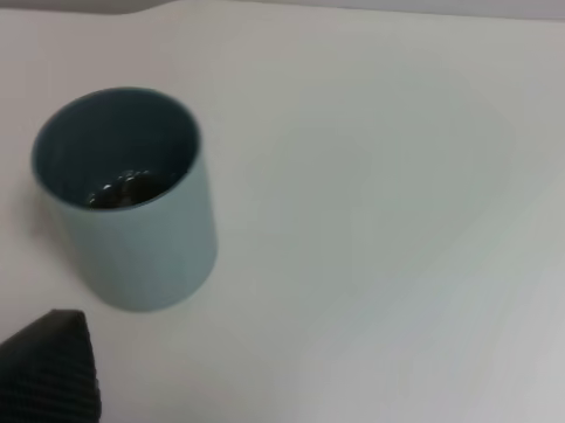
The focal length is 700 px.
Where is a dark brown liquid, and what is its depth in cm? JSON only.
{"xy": [133, 188], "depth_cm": 36.3}
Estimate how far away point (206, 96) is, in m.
0.466
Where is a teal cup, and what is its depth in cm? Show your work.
Location: (118, 163)
Edge pixels: (106, 91), (142, 310)
Span in pixels = √((142 - 106)² + (310 - 91)²) = 222 px
Actual span ≈ 11.1 cm
Distance = focal length · actual span / span in pixels = 700 · 11.1 / 222 = 35.0 cm
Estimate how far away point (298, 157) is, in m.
0.436
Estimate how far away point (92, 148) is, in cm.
33.0
